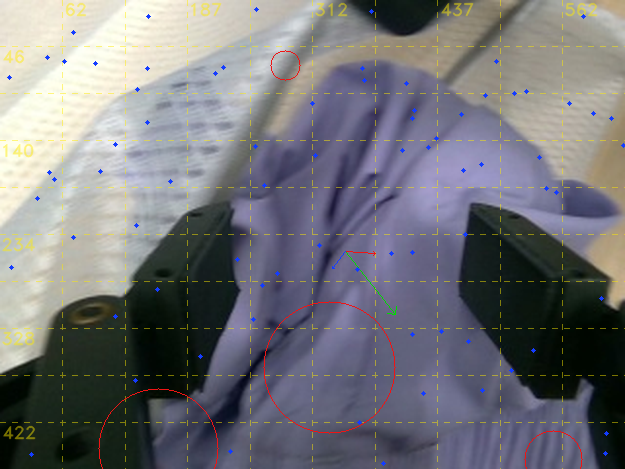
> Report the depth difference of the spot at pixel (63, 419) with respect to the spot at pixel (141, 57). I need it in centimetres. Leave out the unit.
-19.5
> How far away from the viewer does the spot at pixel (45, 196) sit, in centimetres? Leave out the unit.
20.3
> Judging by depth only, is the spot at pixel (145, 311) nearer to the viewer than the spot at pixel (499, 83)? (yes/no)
yes
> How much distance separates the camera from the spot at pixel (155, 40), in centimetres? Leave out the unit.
25.1
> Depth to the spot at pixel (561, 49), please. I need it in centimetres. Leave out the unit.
25.7
